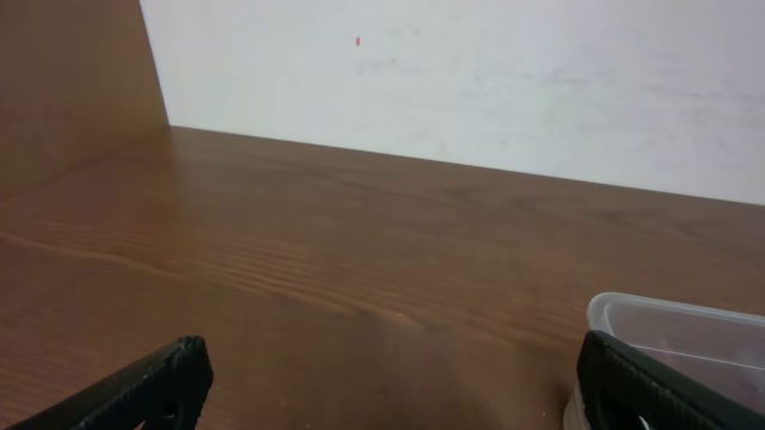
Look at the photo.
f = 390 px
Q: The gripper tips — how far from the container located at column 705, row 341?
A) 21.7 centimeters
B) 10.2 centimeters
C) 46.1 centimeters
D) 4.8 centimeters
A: A)
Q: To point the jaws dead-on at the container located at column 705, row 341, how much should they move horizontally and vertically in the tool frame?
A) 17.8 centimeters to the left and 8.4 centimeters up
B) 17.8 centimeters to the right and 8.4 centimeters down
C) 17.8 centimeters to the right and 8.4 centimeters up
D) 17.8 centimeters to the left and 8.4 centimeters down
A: B)
